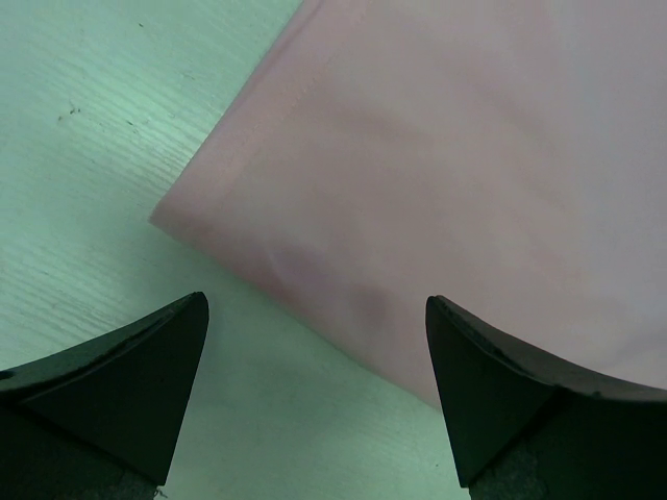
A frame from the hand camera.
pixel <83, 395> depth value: 0.075 metres
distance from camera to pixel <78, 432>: 0.074 metres
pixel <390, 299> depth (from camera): 0.191 metres
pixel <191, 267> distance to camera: 0.165 metres
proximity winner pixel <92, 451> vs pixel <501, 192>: Pixel <92, 451>
